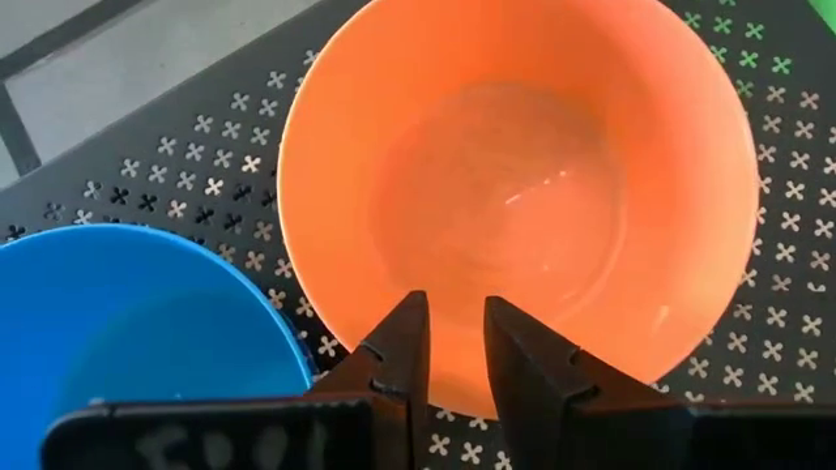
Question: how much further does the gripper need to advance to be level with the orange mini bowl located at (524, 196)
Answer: 4.4 cm

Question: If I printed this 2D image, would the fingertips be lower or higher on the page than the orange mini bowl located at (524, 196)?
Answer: lower

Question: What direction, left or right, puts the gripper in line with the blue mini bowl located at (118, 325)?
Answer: left

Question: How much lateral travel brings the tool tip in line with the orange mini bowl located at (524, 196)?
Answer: right 2.5 cm

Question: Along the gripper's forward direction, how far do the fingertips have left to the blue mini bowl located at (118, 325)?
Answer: 3.1 cm

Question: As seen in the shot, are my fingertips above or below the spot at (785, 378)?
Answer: above

